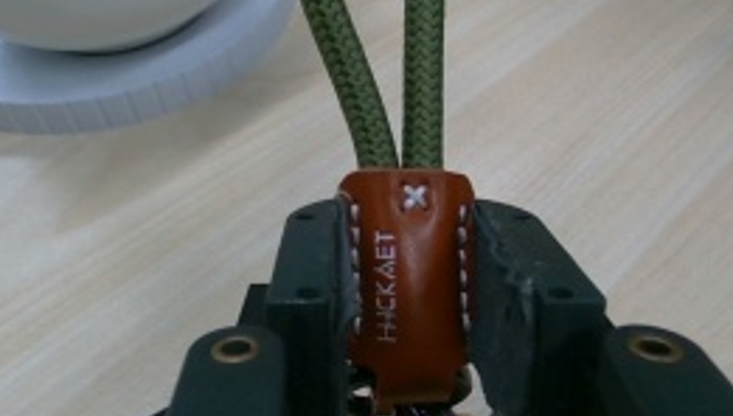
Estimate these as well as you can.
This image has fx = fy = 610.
the keychain at (408, 279) depth (from camera): 9 cm
pixel (520, 133) distance from lens: 22 cm
straight-line distance pixel (425, 88) to pixel (661, 321): 13 cm
